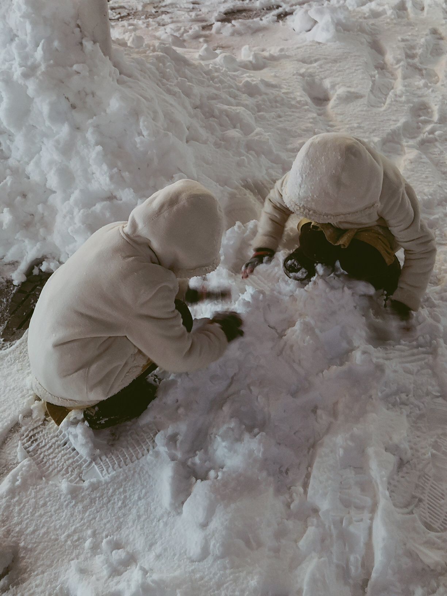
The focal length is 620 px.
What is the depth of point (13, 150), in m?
2.17
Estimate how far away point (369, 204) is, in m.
1.59
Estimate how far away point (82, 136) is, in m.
2.08
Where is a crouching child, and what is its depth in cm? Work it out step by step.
Pixel: (128, 309)
Edges: (53, 417), (209, 191)
Size in pixels = sqrt((209 - 53)**2 + (417 - 191)**2) = 275 px
True size ~ 68.0 cm
Distance = focal length * true size / size in pixels = 620 * 68.0 / 275 = 153.3 cm
